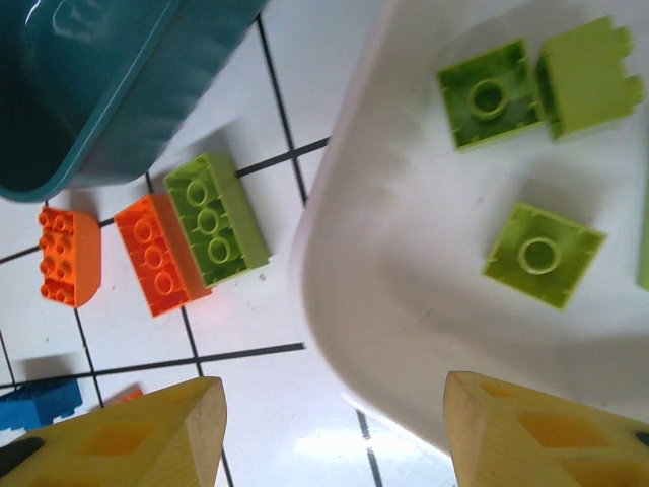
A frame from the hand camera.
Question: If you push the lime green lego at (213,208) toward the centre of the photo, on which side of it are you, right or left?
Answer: left

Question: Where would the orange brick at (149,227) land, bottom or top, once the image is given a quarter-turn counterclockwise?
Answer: bottom

